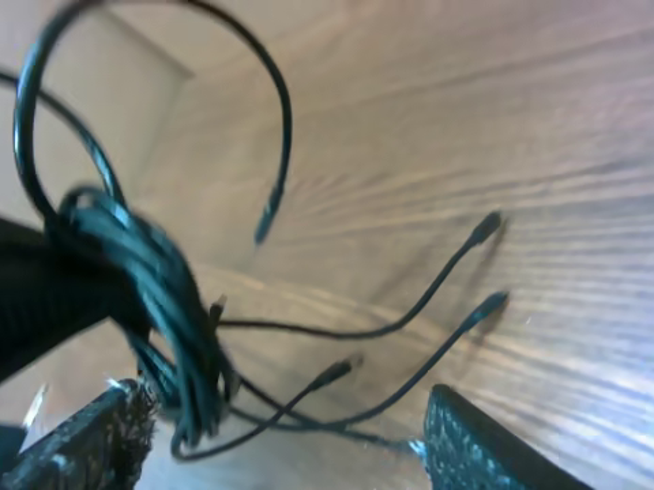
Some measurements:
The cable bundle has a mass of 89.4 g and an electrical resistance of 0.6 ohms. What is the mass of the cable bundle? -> The cable bundle has a mass of 89.4 g.
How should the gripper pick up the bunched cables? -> Grip the thick bundled part gently and lift slowly so the loose ends don't snag.
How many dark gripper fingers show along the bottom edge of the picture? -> Two
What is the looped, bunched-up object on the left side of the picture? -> A bundle of black cables
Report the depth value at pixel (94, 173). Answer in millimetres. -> 850 mm
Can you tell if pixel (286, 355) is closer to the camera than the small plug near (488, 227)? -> no
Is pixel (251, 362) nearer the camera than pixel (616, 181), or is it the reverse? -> pixel (616, 181)
